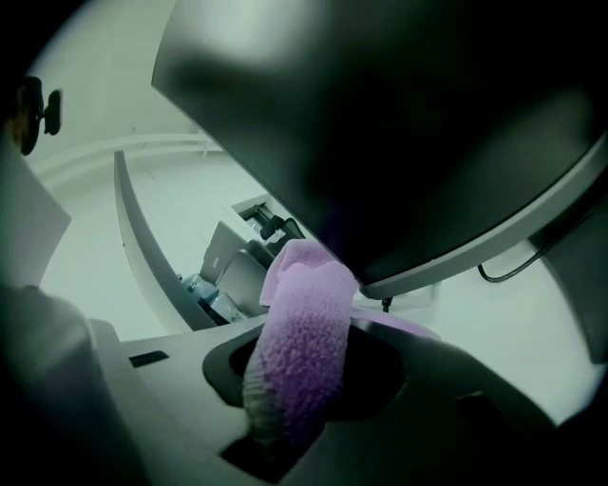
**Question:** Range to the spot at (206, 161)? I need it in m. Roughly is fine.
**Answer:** 2.0 meters

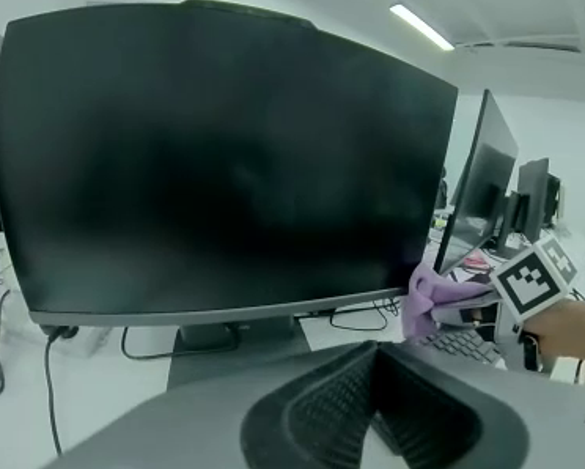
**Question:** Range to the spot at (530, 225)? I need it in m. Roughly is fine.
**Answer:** 0.6 meters

